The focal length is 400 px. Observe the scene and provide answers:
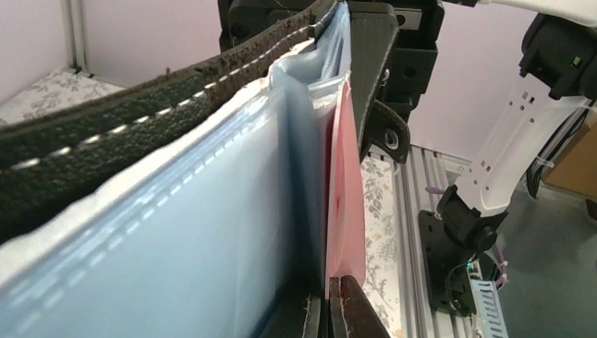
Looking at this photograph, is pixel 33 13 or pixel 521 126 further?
pixel 33 13

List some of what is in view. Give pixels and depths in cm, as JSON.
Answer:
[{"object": "pale pockets", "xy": [203, 238], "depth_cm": 6.5}, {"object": "red card", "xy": [345, 200], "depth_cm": 8.7}]

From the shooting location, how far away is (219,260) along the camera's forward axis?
0.070 meters

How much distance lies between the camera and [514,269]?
2.212 feet

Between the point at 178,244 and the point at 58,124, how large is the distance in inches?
0.94

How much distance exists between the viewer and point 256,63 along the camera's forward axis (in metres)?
0.073

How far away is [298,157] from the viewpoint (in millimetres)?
82

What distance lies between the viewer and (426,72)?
19.0cm

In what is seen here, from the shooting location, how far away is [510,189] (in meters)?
0.516

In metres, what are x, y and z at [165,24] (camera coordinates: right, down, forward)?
(-0.261, -0.285, 0.788)

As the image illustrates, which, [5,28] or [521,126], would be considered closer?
[521,126]

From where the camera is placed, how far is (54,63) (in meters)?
0.801

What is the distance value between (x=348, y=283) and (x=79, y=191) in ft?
0.182

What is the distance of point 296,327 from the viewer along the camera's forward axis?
0.068 meters

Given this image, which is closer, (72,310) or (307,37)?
(72,310)

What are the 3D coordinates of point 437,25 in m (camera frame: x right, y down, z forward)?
(0.064, -0.066, 0.178)

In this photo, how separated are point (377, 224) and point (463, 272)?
0.156 meters

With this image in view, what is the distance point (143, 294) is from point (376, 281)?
22.76 inches
